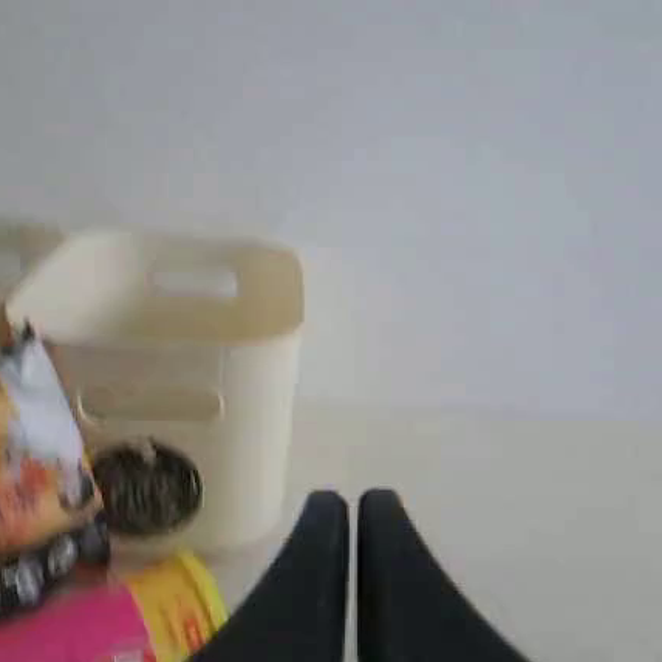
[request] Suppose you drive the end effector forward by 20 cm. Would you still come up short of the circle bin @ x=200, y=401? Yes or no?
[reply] yes
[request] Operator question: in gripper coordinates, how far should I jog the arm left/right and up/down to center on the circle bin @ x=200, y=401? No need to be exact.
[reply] You'd move 9 cm to the left and 12 cm down.
